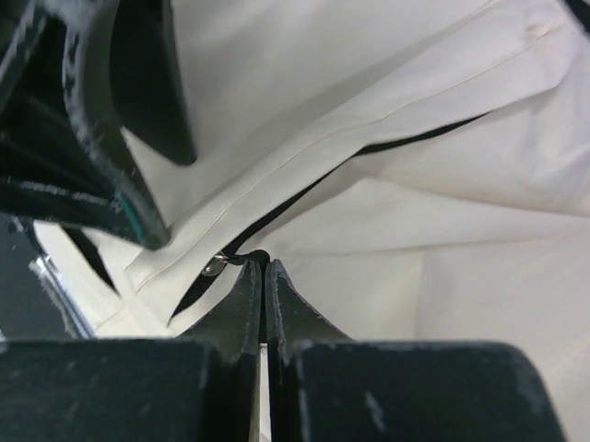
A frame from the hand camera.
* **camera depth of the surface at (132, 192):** 13.8 centimetres.
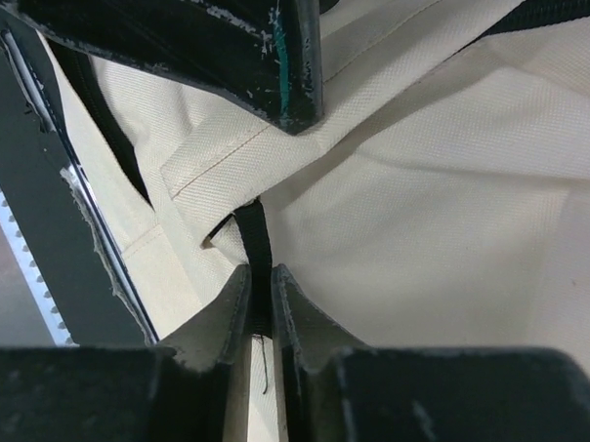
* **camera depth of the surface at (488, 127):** 15.0 centimetres.
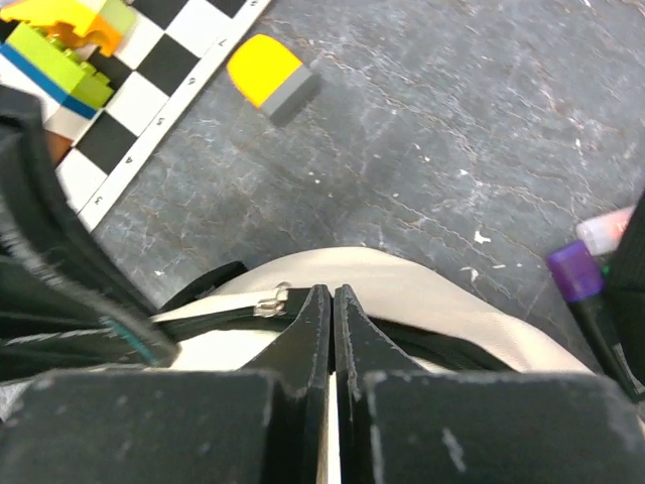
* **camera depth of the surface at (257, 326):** 18.4 centimetres.
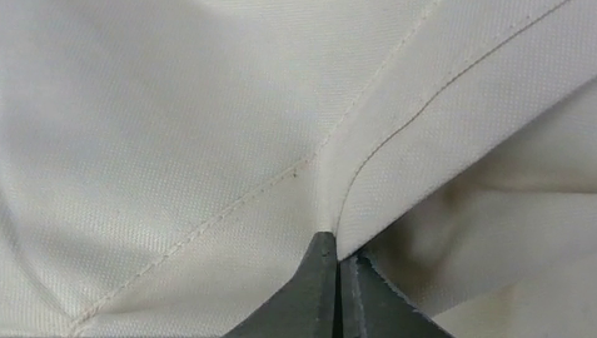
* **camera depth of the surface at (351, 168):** 13.8 centimetres.
